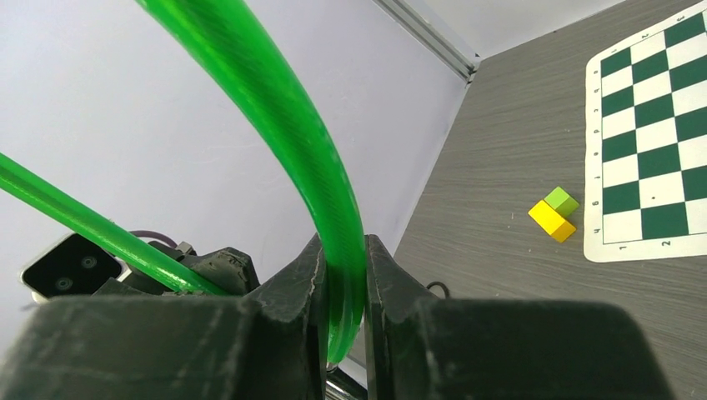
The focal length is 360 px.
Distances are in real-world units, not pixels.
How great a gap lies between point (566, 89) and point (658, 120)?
16.4 centimetres

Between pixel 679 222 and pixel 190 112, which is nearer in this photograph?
pixel 679 222

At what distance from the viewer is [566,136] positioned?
0.51 m

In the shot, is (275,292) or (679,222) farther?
(679,222)

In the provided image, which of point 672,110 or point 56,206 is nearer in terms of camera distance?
point 56,206

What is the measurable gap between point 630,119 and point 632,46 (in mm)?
130

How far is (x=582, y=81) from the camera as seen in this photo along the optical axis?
0.54 meters

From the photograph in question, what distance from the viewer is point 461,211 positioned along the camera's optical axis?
24.60 inches

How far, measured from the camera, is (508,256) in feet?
1.64

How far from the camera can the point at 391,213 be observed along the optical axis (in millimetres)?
810

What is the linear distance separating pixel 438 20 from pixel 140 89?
0.61 meters

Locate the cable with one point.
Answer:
(292, 108)

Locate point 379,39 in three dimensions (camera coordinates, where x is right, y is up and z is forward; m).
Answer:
(0.052, 0.349, 0.777)

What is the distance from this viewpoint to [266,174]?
0.68m

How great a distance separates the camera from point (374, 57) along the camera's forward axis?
2.542 ft

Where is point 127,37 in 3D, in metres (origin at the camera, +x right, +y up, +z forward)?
(-0.367, 0.265, 0.576)

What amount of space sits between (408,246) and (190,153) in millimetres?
431

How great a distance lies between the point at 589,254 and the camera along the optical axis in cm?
40.8
